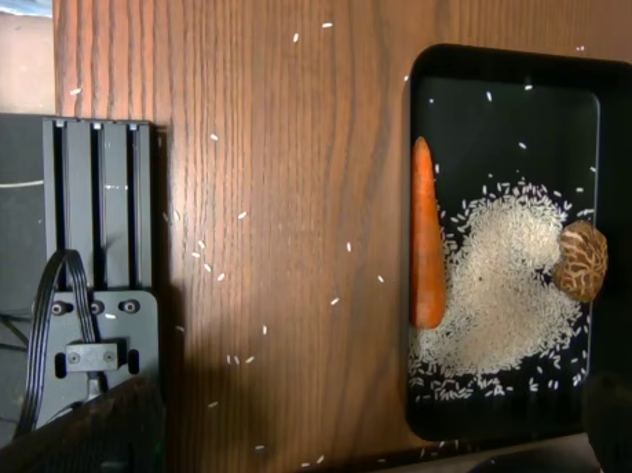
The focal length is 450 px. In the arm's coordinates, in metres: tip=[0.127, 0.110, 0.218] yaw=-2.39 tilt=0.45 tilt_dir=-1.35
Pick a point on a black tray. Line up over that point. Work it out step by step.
Black tray: at (573, 117)
Going straight down, the gripper lands at: (293, 265)
Error right in the image ≈ 0.220 m
Error up in the image ≈ 0.116 m
Image right, in the arm's axes = (cos(yaw), sin(yaw)) = (cos(-2.39), sin(-2.39)) = (-0.731, -0.683)
Image up, in the arm's axes = (-sin(yaw), cos(yaw)) = (0.683, -0.731)
Move = error right × image right + error up × image up = 0.220 × (-0.731, -0.683) + 0.116 × (0.683, -0.731) = (-0.082, -0.235) m
Goal = tip + move = (0.127, 0.110) + (-0.082, -0.235) = (0.045, -0.125) m
Distance to move = √((-0.082)² + (-0.235)²) = 0.249 m
Lined up to begin with (within 0.02 m)? 0.249 ≥ 0.02, so no
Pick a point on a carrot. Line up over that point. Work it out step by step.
Carrot: at (427, 248)
Going straight down, the gripper lands at: (293, 265)
Error right in the image ≈ 0.090 m
Error up in the image ≈ 0.014 m
Image right, in the arm's axes = (cos(yaw), sin(yaw)) = (cos(-2.39), sin(-2.39)) = (-0.731, -0.683)
Image up, in the arm's axes = (-sin(yaw), cos(yaw)) = (0.683, -0.731)
Move = error right × image right + error up × image up = 0.090 × (-0.731, -0.683) + 0.014 × (0.683, -0.731) = (-0.056, -0.072) m
Goal = tip + move = (0.127, 0.110) + (-0.056, -0.072) = (0.071, 0.038) m
Distance to move = √((-0.056)² + (-0.072)²) = 0.091 m
Lined up to begin with (within 0.02 m)? 0.091 ≥ 0.02, so no
